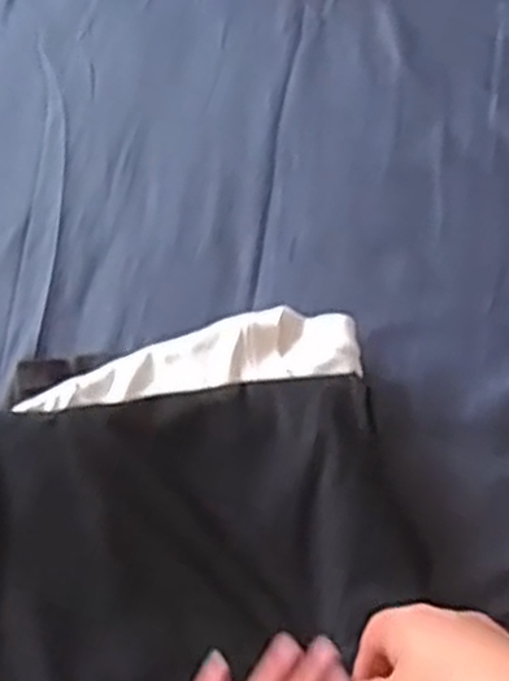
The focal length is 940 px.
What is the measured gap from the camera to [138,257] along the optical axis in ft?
2.412

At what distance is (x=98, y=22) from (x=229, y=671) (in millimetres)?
598

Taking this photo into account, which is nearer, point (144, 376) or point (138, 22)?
point (144, 376)

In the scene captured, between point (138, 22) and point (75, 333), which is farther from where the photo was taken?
point (138, 22)

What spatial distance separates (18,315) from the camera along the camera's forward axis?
0.713 meters

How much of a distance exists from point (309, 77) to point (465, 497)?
0.392m

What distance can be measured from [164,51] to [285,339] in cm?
34.3

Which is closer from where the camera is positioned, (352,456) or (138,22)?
(352,456)

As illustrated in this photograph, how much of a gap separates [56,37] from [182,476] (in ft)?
1.570

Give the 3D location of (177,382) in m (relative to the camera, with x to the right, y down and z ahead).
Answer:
(-0.053, 0.028, 0.648)

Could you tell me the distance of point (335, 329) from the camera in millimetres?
652

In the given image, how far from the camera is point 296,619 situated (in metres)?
0.560

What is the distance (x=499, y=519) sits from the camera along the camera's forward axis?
2.038 ft

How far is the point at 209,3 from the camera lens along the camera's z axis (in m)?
0.879

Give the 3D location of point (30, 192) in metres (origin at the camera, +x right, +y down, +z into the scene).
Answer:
(-0.187, -0.123, 0.773)

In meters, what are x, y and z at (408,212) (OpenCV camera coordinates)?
(0.121, -0.102, 0.741)

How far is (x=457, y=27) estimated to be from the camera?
0.840 m

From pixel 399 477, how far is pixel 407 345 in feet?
0.332

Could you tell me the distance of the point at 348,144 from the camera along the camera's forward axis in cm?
77.8

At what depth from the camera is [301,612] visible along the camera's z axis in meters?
0.561

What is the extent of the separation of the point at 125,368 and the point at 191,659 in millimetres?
195

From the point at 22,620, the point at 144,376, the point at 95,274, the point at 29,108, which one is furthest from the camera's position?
the point at 29,108

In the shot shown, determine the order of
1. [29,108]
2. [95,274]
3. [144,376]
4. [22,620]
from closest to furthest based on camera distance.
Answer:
[22,620], [144,376], [95,274], [29,108]
